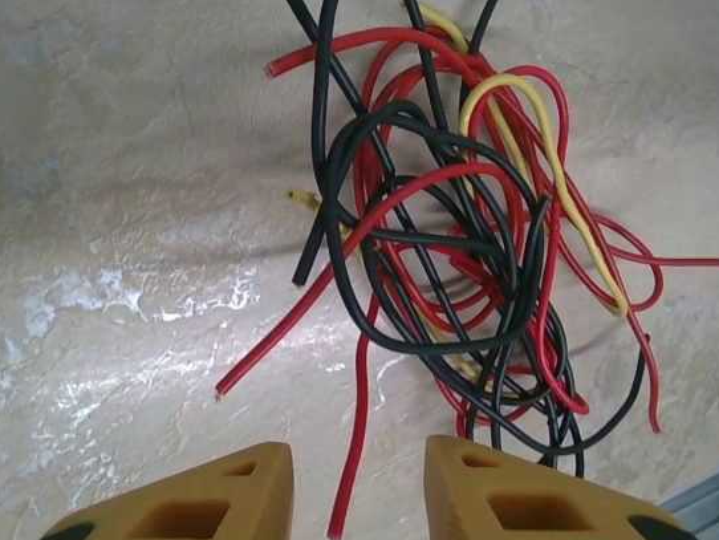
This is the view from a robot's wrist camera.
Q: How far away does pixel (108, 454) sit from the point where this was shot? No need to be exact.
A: Approximately 16 cm.
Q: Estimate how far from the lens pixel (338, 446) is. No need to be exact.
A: Approximately 19 cm.
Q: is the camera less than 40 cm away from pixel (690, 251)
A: Yes.
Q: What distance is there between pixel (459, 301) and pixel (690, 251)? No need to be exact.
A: Approximately 14 cm.
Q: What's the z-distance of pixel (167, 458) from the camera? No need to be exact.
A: Approximately 17 cm.
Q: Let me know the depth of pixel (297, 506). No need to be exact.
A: Approximately 19 cm.
